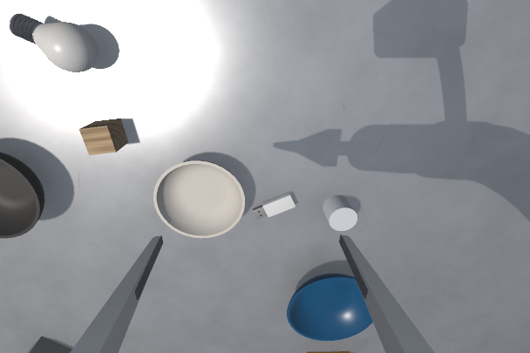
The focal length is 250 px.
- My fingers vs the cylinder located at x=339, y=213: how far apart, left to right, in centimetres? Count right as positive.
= +8.6
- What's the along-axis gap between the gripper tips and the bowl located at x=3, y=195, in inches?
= 4.7
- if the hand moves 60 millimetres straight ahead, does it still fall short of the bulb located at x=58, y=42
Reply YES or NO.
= YES
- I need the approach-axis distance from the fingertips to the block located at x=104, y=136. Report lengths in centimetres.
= 10.3
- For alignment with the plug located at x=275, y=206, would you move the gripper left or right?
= right
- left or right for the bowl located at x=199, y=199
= left
